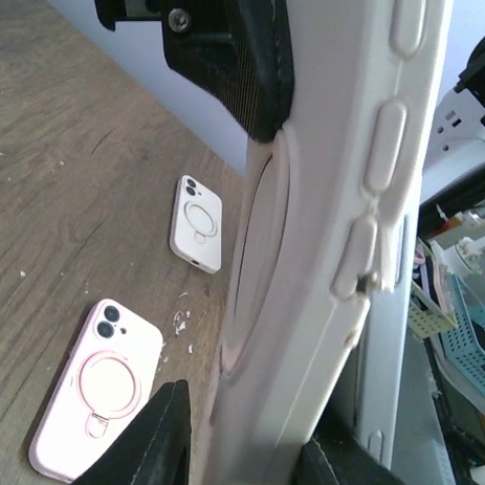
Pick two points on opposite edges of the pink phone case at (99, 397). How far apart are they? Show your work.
Actual size ≈ 15.0 cm
Opposite edges: (63, 479), (137, 315)
Size in pixels = sqrt((137 - 63)^2 + (479 - 315)^2) = 180 px
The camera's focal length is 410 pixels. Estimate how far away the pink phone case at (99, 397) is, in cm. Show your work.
Depth = focal length * actual size / size in pixels = 410 * 15.0 / 180 = 34.2 cm
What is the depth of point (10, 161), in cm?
40.5
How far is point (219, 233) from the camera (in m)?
0.577
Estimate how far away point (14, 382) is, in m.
0.298
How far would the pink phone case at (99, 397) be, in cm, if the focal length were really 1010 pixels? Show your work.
Depth = focal length * actual size / size in pixels = 1010 * 15.0 / 180 = 84.2 cm
